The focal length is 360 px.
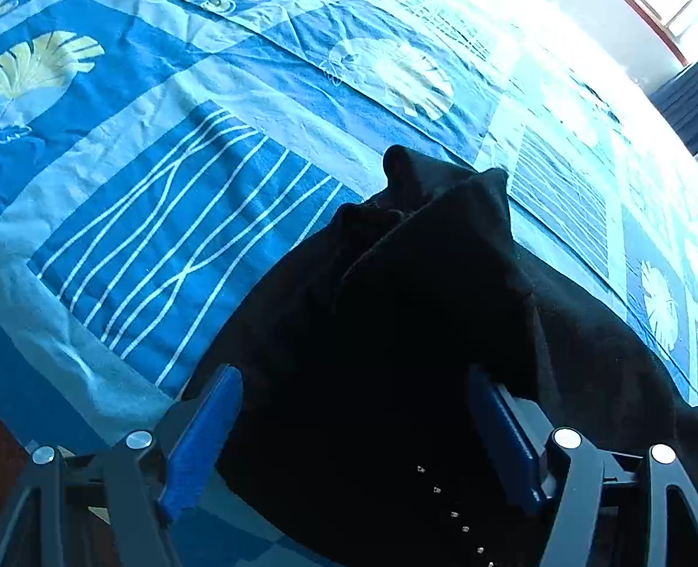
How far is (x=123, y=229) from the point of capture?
161 mm

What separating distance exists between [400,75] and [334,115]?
10.9 cm

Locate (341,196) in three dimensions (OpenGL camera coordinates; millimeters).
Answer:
(-5, 53, -218)

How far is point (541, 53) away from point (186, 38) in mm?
632

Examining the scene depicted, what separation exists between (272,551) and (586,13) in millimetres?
3266

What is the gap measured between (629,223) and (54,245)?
0.583m

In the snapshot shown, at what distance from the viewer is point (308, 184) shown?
213 millimetres

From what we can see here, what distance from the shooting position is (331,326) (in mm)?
162

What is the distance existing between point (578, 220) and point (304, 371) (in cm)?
31.8

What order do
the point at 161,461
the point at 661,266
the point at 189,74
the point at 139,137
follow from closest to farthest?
the point at 161,461 < the point at 139,137 < the point at 189,74 < the point at 661,266

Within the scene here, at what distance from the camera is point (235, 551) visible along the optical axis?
0.132 metres

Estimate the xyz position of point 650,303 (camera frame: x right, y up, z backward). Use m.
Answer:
(0.364, -0.028, -0.327)

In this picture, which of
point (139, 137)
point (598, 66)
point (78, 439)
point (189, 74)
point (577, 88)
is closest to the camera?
point (78, 439)

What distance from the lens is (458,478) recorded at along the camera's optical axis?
15.9 cm

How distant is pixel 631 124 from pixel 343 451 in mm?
950

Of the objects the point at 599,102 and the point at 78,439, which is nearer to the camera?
the point at 78,439

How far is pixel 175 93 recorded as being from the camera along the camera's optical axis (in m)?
0.202

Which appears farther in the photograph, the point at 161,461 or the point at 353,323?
the point at 353,323

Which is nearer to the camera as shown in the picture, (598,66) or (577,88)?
(577,88)

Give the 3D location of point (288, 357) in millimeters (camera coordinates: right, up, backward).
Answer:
(-26, -33, -156)

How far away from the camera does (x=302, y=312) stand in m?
0.163

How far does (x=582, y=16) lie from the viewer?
1.772m

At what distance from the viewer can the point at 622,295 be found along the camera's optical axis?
0.986 ft
